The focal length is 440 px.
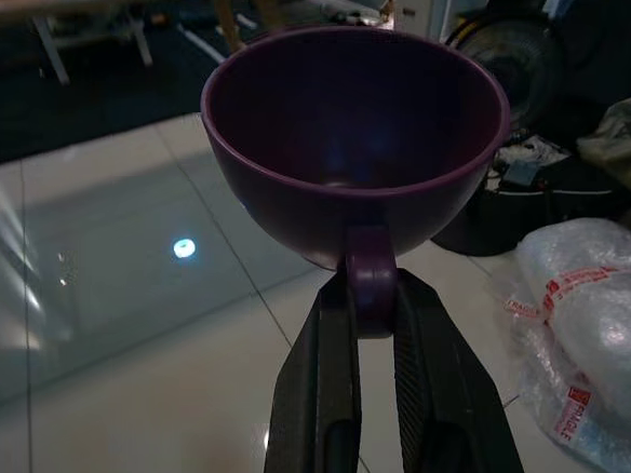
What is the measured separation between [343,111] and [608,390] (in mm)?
729

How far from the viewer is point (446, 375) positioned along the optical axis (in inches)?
2.89

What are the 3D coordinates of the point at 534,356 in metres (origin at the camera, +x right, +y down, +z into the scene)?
(0.416, 0.229, 0.825)

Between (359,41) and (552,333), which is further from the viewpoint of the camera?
(552,333)

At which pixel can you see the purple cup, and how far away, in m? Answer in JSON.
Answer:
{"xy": [354, 136], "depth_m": 0.168}

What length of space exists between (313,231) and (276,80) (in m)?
0.062

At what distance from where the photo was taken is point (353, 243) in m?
0.100

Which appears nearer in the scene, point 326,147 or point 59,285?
point 326,147

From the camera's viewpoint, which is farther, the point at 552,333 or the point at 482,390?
the point at 552,333

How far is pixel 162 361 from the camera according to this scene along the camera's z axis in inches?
38.62

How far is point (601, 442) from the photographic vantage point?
0.715m

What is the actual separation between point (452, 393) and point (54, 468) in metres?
1.009

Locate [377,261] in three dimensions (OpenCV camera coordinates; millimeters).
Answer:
(13, 5, 94)

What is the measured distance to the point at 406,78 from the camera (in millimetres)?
146

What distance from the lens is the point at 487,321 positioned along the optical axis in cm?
99.9

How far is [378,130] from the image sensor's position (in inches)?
6.52

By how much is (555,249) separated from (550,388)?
0.261m

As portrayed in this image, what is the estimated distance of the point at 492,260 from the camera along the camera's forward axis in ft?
3.739
